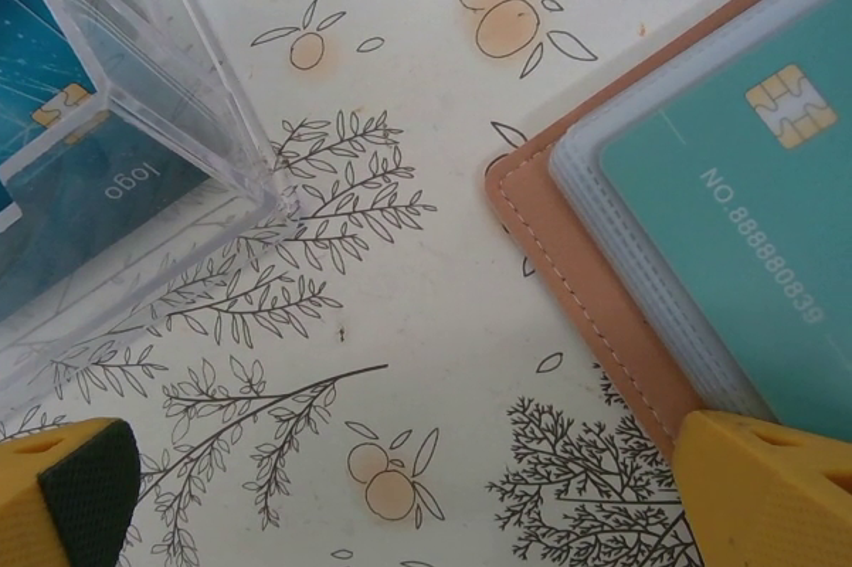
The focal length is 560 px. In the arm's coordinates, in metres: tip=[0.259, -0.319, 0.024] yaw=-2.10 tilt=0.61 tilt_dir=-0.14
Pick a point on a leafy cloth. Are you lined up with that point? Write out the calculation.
Leafy cloth: at (413, 251)
Going straight down, the gripper lands at: (425, 422)
Offset right in the picture: about -0.002 m
Offset up in the picture: about 0.033 m
Picture right, in the arm's axes = (cos(yaw), sin(yaw)) = (cos(-2.10), sin(-2.10)) = (-0.505, -0.863)
Picture up, in the arm's axes = (-sin(yaw), cos(yaw)) = (0.863, -0.505)
Move = offset right * picture right + offset up * picture up = -0.002 * (-0.505, -0.863) + 0.033 * (0.863, -0.505) = (0.029, -0.015) m
New position = tip + move = (0.259, -0.319) + (0.029, -0.015) = (0.288, -0.334) m
Length of the move = sqrt(0.029^2 + (-0.015)^2) = 0.033 m
Lined up (within 0.02 m)? 0.033 >= 0.02, so no
